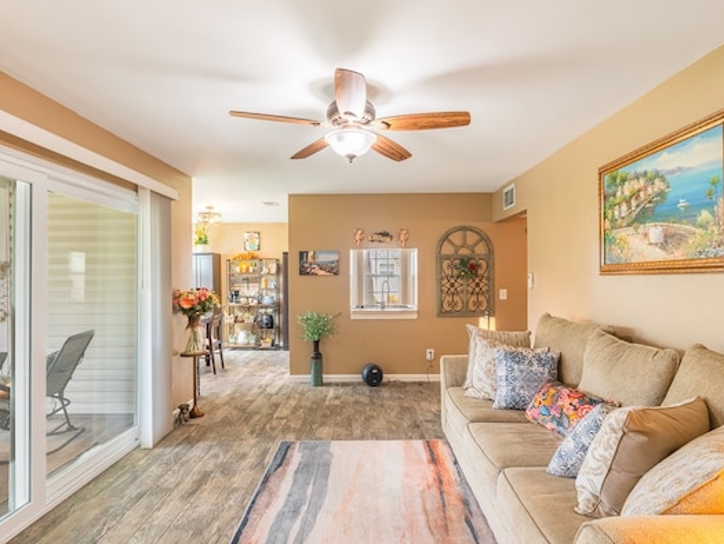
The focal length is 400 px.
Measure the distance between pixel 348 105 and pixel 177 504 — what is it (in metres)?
2.49

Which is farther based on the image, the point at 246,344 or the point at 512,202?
the point at 246,344

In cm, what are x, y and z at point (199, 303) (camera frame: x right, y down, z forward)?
(-155, 30, 379)

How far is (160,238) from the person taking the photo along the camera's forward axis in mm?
3375

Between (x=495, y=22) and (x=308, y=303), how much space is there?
4.04 meters

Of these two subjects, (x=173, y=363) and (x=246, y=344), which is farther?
(x=246, y=344)

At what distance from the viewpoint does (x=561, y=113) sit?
8.62 feet

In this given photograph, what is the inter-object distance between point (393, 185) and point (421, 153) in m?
1.26

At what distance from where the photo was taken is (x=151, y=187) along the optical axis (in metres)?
3.22

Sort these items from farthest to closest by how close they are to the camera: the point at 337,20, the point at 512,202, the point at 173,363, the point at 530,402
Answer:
the point at 512,202 > the point at 173,363 > the point at 530,402 > the point at 337,20

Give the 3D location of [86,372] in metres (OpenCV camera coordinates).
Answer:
(-1.96, 0.71, 2.83)

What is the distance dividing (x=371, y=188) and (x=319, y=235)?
0.93 metres

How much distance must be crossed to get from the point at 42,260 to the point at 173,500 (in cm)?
164

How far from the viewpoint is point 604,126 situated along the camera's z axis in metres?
2.74

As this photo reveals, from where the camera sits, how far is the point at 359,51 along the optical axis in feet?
6.14

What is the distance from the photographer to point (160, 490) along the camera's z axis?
2571 mm

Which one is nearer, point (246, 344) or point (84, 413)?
point (84, 413)

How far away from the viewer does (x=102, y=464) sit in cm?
283

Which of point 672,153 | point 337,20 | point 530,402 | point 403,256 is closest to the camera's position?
point 337,20

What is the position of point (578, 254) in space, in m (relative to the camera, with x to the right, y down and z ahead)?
(1.70, -0.13, 3.12)

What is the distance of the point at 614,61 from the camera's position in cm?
198

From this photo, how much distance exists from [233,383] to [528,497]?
4381 mm

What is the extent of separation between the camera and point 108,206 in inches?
118
